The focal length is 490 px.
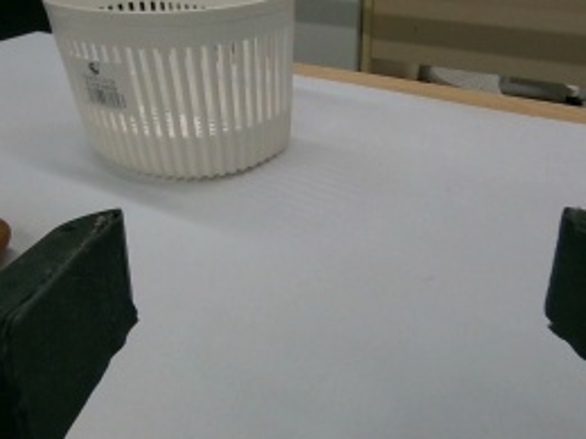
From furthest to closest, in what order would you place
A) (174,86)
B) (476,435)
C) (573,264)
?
(174,86) → (476,435) → (573,264)

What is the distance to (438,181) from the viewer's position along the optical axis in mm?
292

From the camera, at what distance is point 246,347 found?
0.191 metres

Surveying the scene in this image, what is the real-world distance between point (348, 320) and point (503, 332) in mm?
61

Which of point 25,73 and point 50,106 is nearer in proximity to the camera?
point 50,106

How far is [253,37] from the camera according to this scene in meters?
0.262

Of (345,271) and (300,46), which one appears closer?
(345,271)

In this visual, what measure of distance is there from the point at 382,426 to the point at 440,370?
0.033 meters

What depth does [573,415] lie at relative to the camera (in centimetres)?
16.3

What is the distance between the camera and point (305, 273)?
0.226 meters

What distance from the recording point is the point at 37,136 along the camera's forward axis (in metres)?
0.360

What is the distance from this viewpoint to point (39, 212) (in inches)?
10.78

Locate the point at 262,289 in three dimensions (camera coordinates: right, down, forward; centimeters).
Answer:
(-1.3, 3.1, 21.7)

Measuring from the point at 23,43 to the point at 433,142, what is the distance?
519 mm

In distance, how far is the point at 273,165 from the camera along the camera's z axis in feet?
1.033

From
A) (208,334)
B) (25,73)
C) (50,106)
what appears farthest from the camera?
(25,73)

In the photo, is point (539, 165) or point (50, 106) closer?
point (539, 165)

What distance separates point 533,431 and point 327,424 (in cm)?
6.6

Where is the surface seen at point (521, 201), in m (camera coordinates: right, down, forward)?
(0.128, -0.010, 0.272)

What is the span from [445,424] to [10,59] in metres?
0.572

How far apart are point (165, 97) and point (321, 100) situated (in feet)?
0.576

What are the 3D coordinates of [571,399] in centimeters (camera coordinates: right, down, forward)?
(9.5, 6.1, 16.8)

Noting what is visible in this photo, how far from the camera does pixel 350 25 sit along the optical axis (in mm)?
1458
